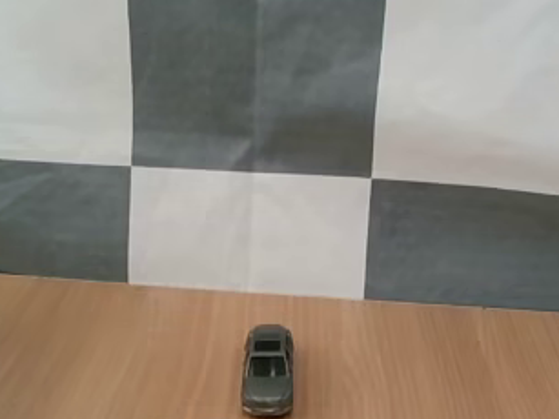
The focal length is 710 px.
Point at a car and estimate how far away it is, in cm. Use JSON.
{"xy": [266, 398], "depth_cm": 35.1}
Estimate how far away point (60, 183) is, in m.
0.467
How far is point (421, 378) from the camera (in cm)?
39.3
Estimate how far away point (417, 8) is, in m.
0.411
